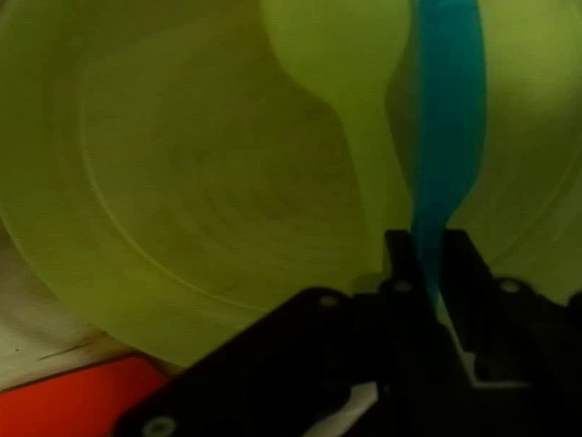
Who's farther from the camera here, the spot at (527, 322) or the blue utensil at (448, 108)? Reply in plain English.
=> The farther one is the blue utensil at (448, 108).
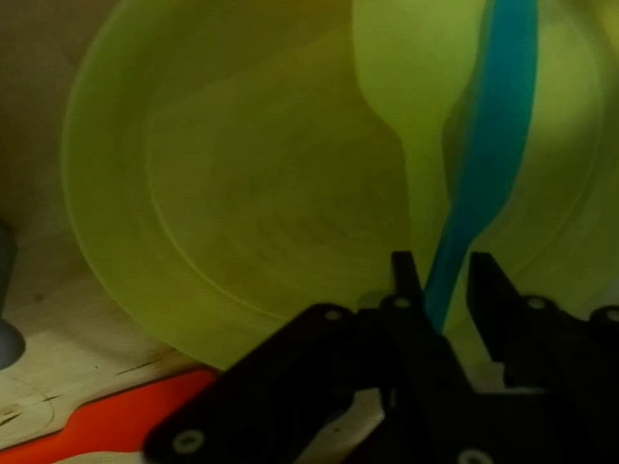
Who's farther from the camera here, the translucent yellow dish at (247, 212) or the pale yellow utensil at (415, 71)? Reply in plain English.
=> The farther one is the translucent yellow dish.
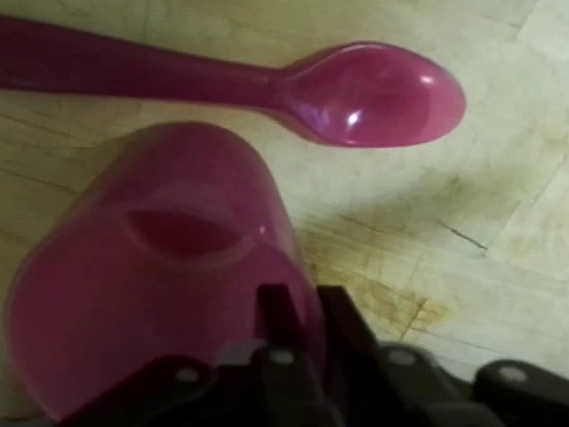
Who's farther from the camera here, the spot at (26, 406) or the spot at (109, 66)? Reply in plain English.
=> The farther one is the spot at (26, 406).
